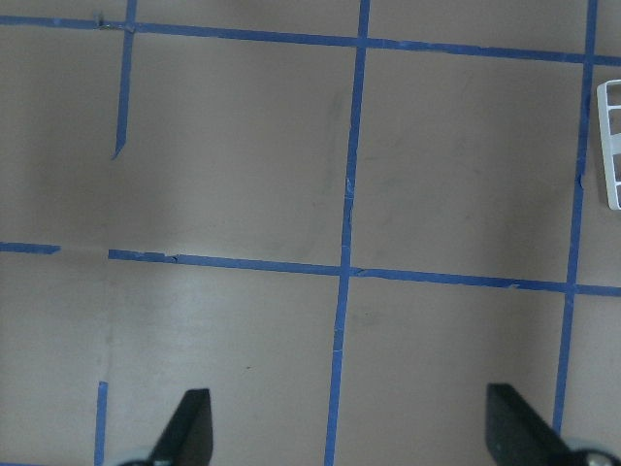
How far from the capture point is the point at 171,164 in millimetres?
476

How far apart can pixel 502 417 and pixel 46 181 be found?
1.627ft

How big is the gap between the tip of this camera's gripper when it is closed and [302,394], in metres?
0.341

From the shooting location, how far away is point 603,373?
47.7 cm

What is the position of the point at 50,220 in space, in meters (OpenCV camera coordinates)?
(-0.278, -0.013, 0.479)

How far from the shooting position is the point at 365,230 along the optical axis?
0.476 m

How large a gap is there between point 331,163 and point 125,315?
0.271 metres

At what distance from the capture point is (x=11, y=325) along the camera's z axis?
0.482 metres

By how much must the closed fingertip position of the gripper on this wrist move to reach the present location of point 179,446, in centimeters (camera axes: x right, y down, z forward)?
(-4.5, -0.4, -4.8)

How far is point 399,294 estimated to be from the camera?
47.7 centimetres

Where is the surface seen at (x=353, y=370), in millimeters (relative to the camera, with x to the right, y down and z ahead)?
(44, 146, 480)

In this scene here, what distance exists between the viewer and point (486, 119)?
1.546 feet

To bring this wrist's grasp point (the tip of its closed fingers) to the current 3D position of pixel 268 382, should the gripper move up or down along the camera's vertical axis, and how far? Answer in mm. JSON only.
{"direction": "down", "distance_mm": 102}

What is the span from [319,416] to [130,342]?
0.217m

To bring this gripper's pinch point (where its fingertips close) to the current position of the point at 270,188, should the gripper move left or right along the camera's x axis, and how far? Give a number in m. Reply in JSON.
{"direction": "left", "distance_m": 0.056}

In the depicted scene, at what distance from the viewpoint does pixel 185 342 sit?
18.92 inches

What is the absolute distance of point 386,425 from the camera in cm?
48.1

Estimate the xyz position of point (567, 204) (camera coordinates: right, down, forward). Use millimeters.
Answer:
(267, -30, 473)

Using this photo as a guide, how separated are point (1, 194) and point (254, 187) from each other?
0.271 metres

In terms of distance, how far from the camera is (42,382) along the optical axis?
0.484m

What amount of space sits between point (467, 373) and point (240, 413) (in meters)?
0.245

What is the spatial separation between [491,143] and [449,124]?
4.8 centimetres
